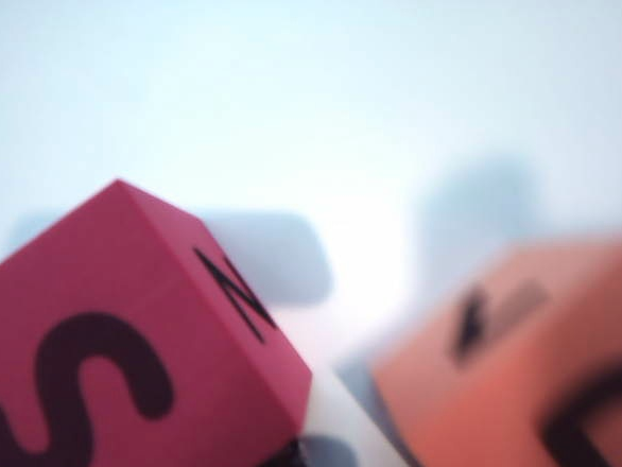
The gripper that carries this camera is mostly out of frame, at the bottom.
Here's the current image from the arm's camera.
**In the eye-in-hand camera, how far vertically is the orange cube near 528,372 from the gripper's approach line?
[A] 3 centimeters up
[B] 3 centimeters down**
A

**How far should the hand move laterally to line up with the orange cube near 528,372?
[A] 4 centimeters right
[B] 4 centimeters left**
A

